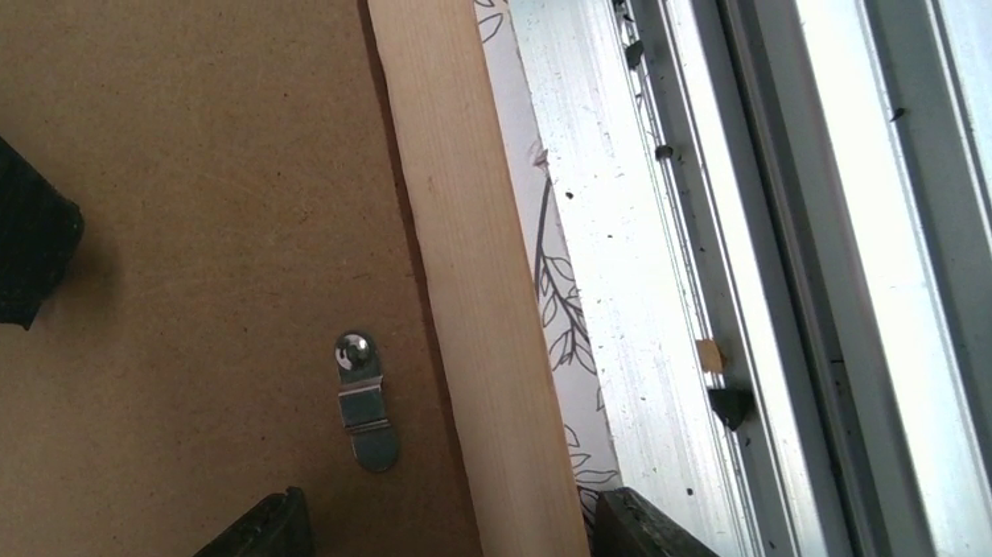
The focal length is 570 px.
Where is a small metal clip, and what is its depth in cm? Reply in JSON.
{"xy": [369, 429], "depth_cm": 10.3}
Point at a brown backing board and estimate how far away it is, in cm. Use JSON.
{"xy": [89, 436], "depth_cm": 11.3}
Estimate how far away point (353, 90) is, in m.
0.104
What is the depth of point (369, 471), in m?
0.104
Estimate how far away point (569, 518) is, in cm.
8.3
